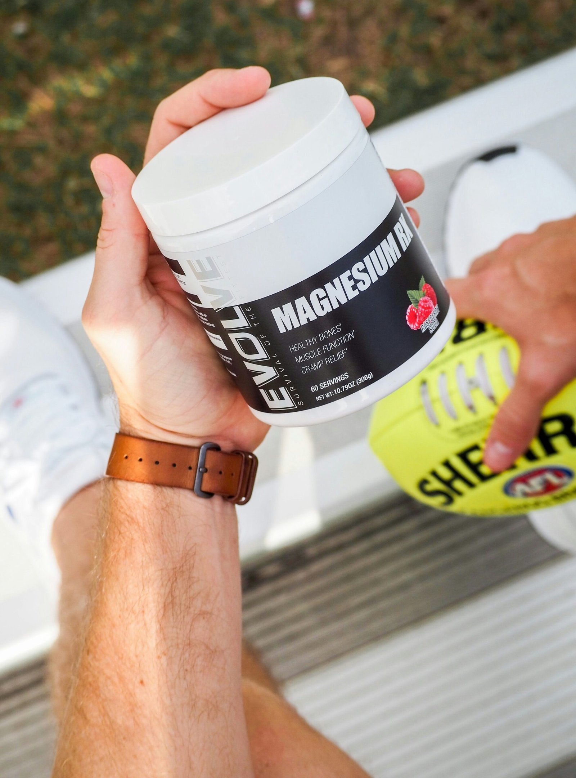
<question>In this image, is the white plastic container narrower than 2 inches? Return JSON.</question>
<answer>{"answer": false}</answer>
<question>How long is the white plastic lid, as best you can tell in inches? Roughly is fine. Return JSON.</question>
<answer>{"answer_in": 3}</answer>
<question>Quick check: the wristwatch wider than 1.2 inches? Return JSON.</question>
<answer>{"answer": false}</answer>
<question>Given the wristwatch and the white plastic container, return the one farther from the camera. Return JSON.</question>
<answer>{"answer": "wristwatch"}</answer>
